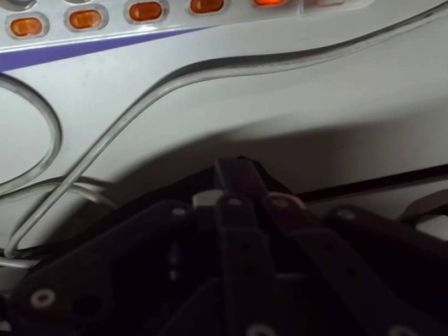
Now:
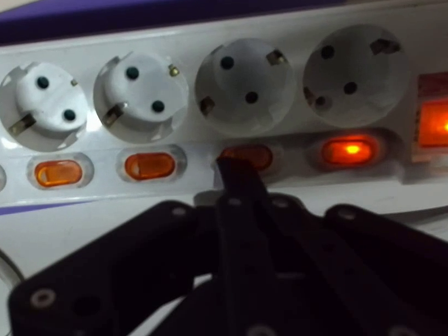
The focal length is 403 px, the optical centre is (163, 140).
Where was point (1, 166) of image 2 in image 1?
[46, 16]
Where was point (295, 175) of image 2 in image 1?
[237, 13]
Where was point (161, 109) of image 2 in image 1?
out of view
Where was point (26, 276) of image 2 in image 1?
[57, 110]
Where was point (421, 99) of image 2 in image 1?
out of view
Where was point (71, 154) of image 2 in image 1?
[93, 5]
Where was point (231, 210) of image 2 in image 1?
on the gripper
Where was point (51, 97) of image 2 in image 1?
out of view
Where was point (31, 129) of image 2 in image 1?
out of view
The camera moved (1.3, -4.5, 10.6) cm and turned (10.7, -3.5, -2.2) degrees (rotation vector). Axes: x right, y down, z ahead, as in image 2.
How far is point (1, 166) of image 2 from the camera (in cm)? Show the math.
Same point in image 1: (46, 16)
Lens distortion: small
Without the rotation = (46, 16) rotated by (-10.7, 3.5, 2.2) degrees = (79, 92)
Disparity in x = 79 − 1 = 78 px
Pixels from centre = 79 − 163 = -84 px
Depth = (focal length × move right − pixels from centre × move ahead) ÷ disparity = (403 × 1.3 − (-84) × 10.6) ÷ 78 = (523.9 − (-890.4)) ÷ 78 = 1414.3 ÷ 78 = 18.1 cm
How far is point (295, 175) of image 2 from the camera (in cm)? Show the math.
Same point in image 1: (237, 13)
Lens distortion: small
Without the rotation = (237, 13) rotated by (-10.7, 3.5, 2.2) degrees = (263, 94)
Disparity in y = 94 − 175 = -81 px
Pixels from centre = 94 − 140 = -46 px
Depth = (focal length × move down − pixels from centre × move ahead) ÷ disparity = (403 × (-4.5) − (-46) × 10.6) ÷ (-81) = (-1813.5 − (-487.6)) ÷ (-81) = -1325.9 ÷ (-81) = 16.4 cm
